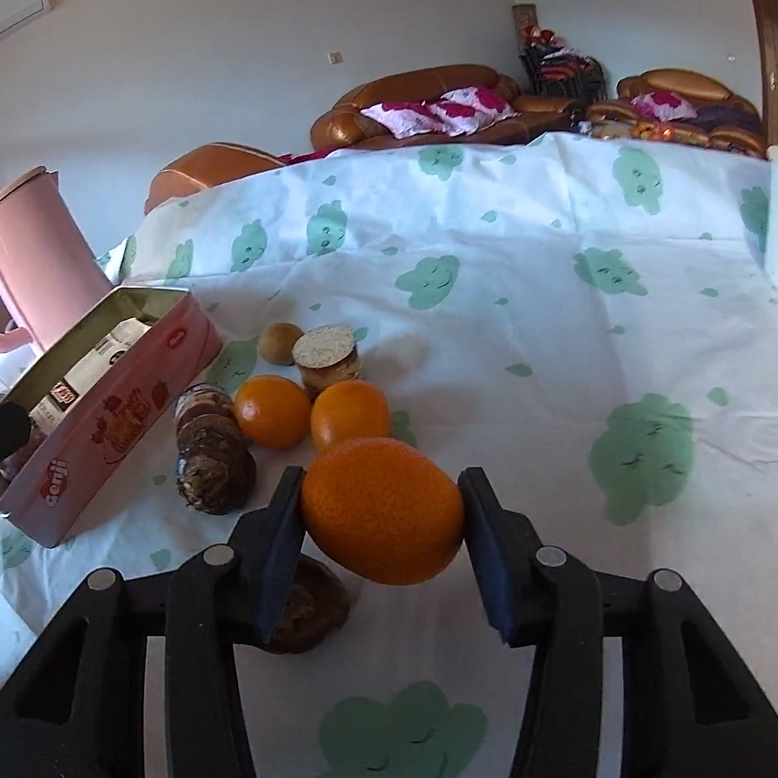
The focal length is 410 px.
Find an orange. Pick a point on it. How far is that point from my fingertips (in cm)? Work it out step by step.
Where the fingertips would meet: at (384, 484), depth ≈ 12.9 cm
Orange: at (378, 506), depth ≈ 9.1 cm
Forward = object depth - fingertip depth = 9.1 - 12.9 = -3.8 cm
Right of the fingertips ≈ -0.2 cm
Down from the fingertips ≈ -0.5 cm
Total distance = √(forward² + right² + down²) = √((-3.8)² + (-0.2)² + (-0.5)²) = 3.8 cm
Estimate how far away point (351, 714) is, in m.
0.099
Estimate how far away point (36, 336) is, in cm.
36.0
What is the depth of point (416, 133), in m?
2.094
